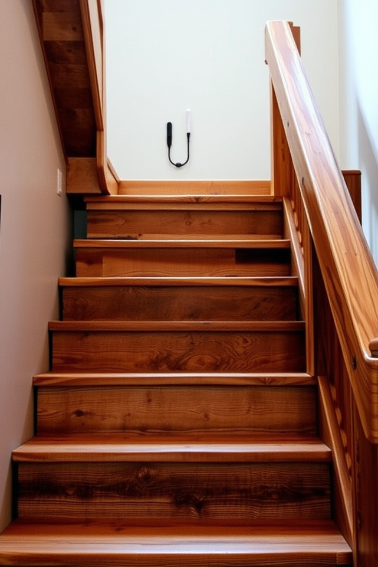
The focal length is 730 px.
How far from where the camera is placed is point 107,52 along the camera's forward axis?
15.2ft

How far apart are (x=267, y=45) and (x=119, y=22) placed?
78.9 inches

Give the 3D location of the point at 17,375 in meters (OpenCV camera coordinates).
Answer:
(-0.49, 0.26, 2.10)

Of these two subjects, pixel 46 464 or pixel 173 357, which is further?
pixel 173 357

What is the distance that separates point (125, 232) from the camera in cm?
319

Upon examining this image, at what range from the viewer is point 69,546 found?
5.80ft

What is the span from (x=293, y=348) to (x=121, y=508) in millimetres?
828

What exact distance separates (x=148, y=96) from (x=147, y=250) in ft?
6.36

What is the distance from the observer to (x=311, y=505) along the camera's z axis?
78.0 inches

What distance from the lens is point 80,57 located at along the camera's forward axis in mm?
2547

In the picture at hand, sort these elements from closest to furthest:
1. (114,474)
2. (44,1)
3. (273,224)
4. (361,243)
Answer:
(361,243), (114,474), (44,1), (273,224)

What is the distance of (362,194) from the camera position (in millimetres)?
3538

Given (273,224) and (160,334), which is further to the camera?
(273,224)

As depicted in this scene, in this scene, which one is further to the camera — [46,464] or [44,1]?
[44,1]

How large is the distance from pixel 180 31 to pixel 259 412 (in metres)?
3.10

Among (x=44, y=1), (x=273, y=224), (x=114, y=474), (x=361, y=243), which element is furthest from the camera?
(x=273, y=224)

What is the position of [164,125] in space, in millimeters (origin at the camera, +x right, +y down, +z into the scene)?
(-158, -1002, 4599)

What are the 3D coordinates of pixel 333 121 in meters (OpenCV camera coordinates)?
(0.90, -1.01, 4.48)

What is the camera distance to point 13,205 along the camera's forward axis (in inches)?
83.0

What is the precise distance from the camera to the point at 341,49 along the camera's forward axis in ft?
14.1

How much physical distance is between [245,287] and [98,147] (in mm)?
820

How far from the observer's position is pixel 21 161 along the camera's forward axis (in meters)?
2.20

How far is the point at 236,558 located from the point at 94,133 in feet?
5.74
